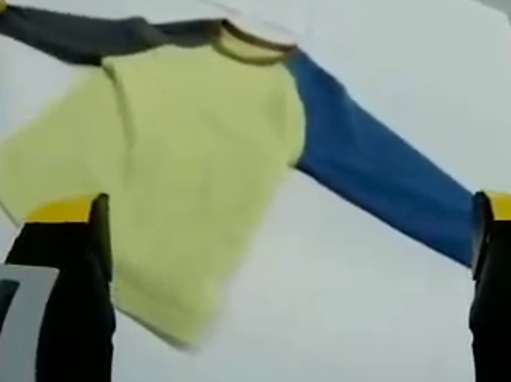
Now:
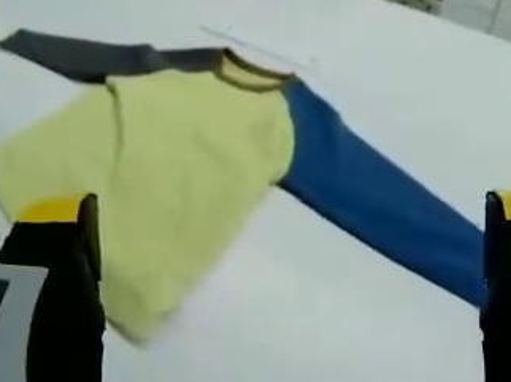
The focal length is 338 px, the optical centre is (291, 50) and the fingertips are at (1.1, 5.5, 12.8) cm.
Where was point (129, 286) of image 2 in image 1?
[159, 286]
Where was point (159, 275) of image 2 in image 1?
[193, 273]
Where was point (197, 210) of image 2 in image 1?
[216, 198]
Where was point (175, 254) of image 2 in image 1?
[200, 247]
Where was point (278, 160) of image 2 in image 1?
[292, 140]
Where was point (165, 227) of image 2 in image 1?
[187, 218]
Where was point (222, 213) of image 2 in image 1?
[245, 201]
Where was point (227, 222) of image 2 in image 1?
[249, 210]
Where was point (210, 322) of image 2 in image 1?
[246, 320]
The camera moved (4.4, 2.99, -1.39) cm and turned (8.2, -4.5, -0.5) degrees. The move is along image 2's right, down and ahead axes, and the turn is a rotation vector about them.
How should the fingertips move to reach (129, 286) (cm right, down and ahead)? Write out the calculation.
Match in image 1: (159, 286)
Lens distortion: large, but it has little effect on this depth
Corrected for the turn = (159, 286) rotated by (-8.2, 4.5, 0.5) degrees = (173, 357)
Disparity in y = 357 - 286 = 71 px
Pixels from centre = 357 - 50 = 307 px
Depth = (focal length * move down - pixels from centre * move ahead) / disparity = (338 * 2.99 - 307 * (-1.39)) / 71 = (1010.62 - (-426.73)) / 71 = 1437.35 / 71 = 20.2 cm
Right of the camera: about -13.2 cm
Down from the camera: about 19.4 cm
Offset = (right, down, depth) - fingertips = (-13.2, 19.4, 20.2) - (1.1, 5.5, 12.8) = (-14.3, 13.9, 7.4) cm
Between the fingers? no
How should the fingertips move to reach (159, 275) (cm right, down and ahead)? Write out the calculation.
Match in image 1: (193, 273)
Lens distortion: large, but it has little effect on this depth
Corrected for the turn = (193, 273) rotated by (-8.2, 4.5, 0.5) degrees = (209, 343)
Disparity in y = 343 - 275 = 68 px
Pixels from centre = 343 - 50 = 293 px
Depth = (focal length * move down - pixels from centre * move ahead) / disparity = (338 * 2.99 - 293 * (-1.39)) / 68 = (1010.62 - (-407.27)) / 68 = 1417.89 / 68 = 20.9 cm
Right of the camera: about -10.5 cm
Down from the camera: about 17.8 cm
Offset = (right, down, depth) - fingertips = (-10.5, 17.8, 20.9) - (1.1, 5.5, 12.8) = (-11.6, 12.3, 8.1) cm
Between the fingers? no
